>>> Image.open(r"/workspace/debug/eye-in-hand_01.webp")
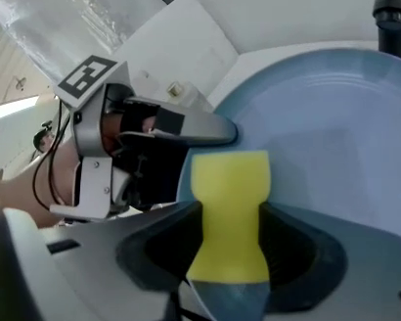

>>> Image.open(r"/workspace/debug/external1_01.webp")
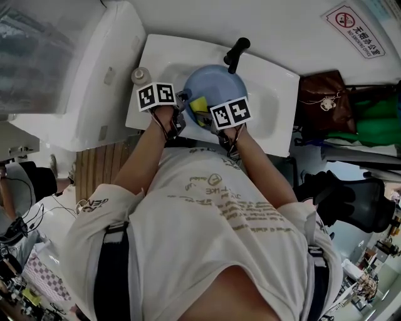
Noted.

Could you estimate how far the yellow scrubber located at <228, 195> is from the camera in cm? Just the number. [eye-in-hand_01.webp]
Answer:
10.2
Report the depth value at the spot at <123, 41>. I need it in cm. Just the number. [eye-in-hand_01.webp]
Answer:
29.5
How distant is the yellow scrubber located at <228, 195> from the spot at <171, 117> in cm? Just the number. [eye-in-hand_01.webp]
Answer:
7.6
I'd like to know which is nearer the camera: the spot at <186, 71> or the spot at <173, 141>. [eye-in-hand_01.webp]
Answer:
spot at <173, 141>
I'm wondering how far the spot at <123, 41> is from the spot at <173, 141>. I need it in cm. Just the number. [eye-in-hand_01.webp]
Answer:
37.6
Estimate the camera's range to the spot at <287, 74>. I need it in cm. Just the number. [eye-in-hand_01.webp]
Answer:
11.6
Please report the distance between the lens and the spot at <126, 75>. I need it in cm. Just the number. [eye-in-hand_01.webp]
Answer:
12.7
